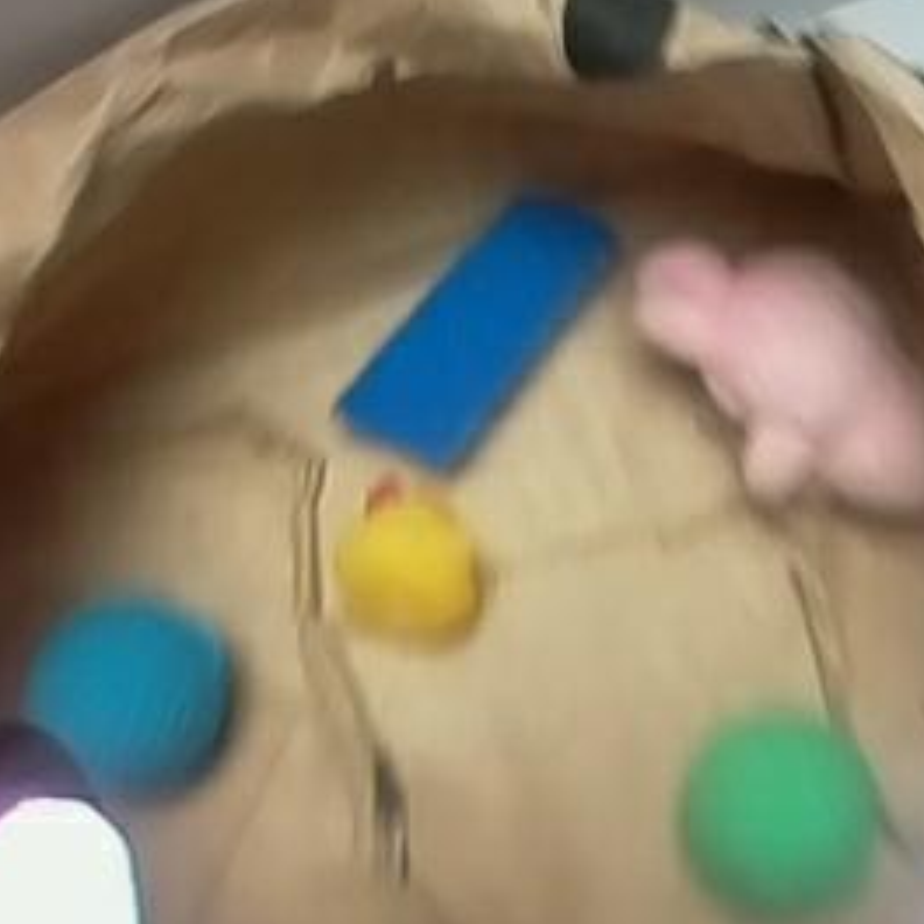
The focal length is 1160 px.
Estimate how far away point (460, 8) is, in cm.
20.2
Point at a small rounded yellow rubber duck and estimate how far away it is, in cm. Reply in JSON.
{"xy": [411, 568], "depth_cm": 24.9}
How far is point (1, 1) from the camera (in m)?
0.20
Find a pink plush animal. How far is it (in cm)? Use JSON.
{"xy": [792, 341], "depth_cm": 23.7}
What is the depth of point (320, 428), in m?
0.28
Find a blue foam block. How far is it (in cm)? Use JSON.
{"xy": [481, 330], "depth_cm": 26.5}
